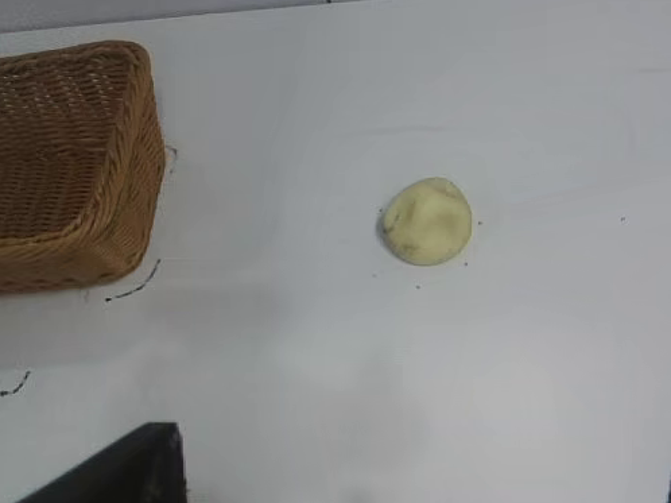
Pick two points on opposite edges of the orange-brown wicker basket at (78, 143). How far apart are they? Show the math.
Real size ≈ 17.7 cm
Opposite edges: (78, 46), (78, 286)
Apparent size = 286 - 46 = 240 px
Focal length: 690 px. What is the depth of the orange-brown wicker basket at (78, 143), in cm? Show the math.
Depth = focal length * real size / apparent size = 690 * 17.7 / 240 = 50.9 cm
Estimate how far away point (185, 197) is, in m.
0.550
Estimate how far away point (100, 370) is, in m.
0.477
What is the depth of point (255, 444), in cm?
43.8
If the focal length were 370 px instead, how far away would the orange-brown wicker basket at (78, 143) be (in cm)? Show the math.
Depth = focal length * real size / apparent size = 370 * 17.7 / 240 = 27.3 cm
